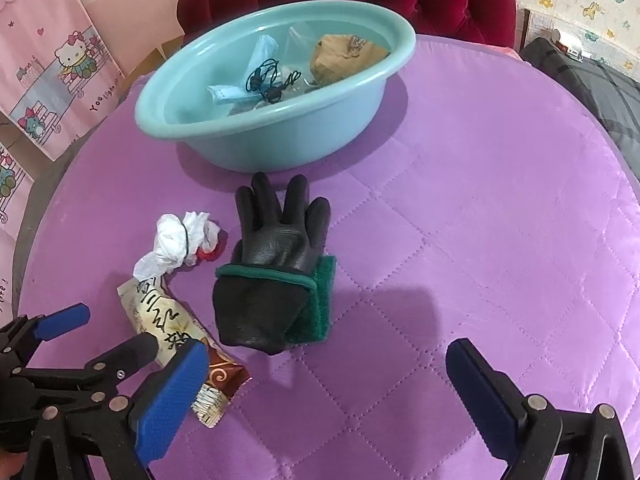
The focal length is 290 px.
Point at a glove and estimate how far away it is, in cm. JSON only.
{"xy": [268, 293], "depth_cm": 15.7}
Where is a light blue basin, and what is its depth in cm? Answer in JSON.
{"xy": [296, 131], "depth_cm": 19.0}
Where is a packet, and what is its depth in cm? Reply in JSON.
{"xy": [147, 303], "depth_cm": 19.0}
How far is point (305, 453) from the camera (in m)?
0.156
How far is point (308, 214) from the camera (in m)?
0.209
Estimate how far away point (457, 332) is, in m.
0.171
